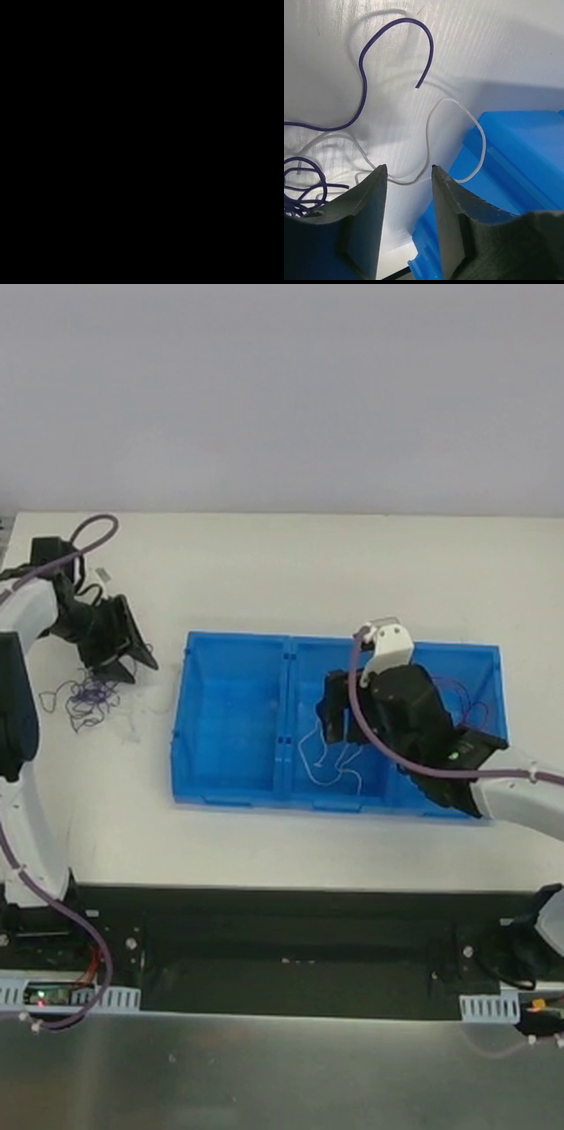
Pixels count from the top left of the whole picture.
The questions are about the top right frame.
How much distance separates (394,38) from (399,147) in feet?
0.26

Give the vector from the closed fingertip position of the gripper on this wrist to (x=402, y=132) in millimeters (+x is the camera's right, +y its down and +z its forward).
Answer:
(-6, -25, 12)

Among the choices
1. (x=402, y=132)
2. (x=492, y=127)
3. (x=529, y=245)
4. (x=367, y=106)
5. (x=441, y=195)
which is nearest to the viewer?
(x=529, y=245)

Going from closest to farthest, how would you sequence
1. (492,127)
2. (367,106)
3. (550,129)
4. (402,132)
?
(367,106)
(402,132)
(492,127)
(550,129)

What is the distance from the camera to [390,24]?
10.7cm

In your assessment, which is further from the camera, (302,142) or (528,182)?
(528,182)

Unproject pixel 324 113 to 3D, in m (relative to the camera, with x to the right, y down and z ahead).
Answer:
(-0.053, -0.014, 0.118)

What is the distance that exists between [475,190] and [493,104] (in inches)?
3.07

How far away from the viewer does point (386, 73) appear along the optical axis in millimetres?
123

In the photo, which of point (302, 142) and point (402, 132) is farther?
point (402, 132)

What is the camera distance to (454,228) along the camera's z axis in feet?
0.25

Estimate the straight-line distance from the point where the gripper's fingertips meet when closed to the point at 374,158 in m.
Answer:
0.03

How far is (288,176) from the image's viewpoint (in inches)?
5.16

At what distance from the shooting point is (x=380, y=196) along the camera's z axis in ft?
0.38

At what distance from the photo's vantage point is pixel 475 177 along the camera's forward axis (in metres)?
0.21

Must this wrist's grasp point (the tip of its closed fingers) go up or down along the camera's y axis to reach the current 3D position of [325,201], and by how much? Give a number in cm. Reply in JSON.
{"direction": "down", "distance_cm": 2.5}

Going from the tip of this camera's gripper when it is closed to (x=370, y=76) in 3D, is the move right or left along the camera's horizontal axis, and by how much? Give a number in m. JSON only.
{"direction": "left", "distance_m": 0.018}

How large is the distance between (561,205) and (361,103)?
0.449ft

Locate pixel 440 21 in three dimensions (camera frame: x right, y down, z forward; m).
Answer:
(0.008, -0.061, 0.120)

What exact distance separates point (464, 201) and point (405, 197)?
14.8cm

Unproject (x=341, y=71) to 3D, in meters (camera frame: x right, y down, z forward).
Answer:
(-0.040, -0.033, 0.109)

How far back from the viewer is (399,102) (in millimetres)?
141

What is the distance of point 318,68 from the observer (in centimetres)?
10.1

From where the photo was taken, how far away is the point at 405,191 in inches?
8.61

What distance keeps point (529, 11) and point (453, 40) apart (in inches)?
2.32

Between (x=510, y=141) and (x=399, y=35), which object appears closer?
(x=399, y=35)

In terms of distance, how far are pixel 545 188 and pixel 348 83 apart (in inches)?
5.49
